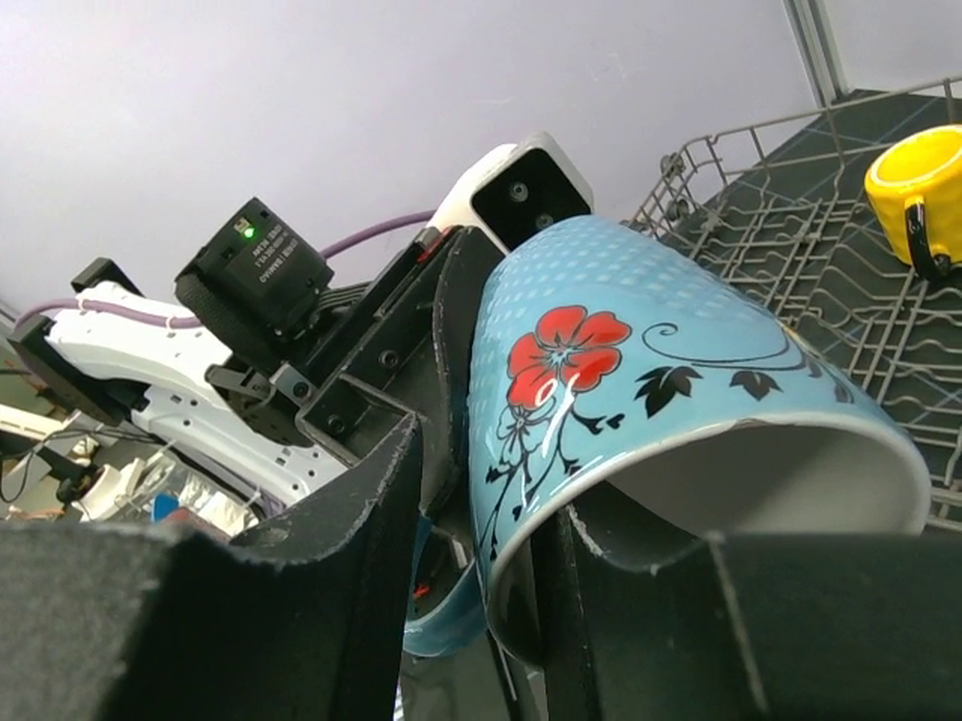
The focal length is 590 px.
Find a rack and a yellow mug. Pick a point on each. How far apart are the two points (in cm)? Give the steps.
Rack: at (783, 226), depth ~ 65.8 cm
Yellow mug: at (913, 181), depth ~ 46.5 cm
Offset in the image plane ~ 0.9 cm
Depth offset = 65.8 - 46.5 = 19.3 cm
Straight-line distance = sqrt(offset in the image plane**2 + depth offset**2) = sqrt(0.9**2 + 19.3**2) = 19.3 cm
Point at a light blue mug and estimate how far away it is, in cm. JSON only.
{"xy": [626, 371], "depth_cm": 10.3}
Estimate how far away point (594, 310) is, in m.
0.123
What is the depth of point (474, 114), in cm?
72.8
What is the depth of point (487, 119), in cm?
73.4
